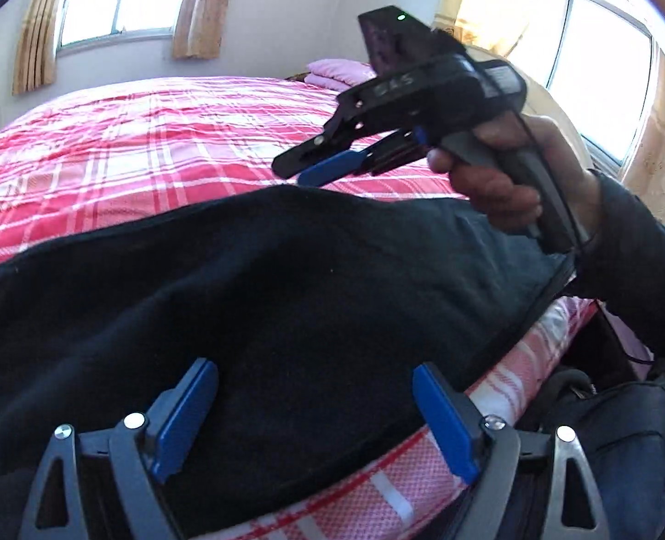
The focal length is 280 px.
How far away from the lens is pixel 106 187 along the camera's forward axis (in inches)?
6.31

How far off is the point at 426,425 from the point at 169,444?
0.110 metres

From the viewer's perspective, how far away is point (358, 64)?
3.701 feet

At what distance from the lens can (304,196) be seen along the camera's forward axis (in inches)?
6.71

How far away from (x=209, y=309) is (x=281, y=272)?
4.1 cm

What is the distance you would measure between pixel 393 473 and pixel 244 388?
0.072m

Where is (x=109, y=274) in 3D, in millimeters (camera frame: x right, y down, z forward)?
(-104, 0, 102)

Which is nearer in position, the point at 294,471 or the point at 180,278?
the point at 294,471

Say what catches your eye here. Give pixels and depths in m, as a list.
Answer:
- black pants [249, 296]: 0.125 m
- pink pillow [339, 71]: 1.113 m
- red plaid bed [148, 149]: 0.223 m

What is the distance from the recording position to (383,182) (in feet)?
0.938

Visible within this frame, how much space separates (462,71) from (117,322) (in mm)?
182

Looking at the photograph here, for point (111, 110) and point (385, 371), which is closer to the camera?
point (385, 371)

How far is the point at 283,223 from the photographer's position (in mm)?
155

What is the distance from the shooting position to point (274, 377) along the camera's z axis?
10.6 cm

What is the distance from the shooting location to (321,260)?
0.502 ft

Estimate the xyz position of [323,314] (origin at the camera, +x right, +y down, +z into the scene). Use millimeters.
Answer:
(-4, 21, 133)

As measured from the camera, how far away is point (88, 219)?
0.127 meters

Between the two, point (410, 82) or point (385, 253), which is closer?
point (410, 82)
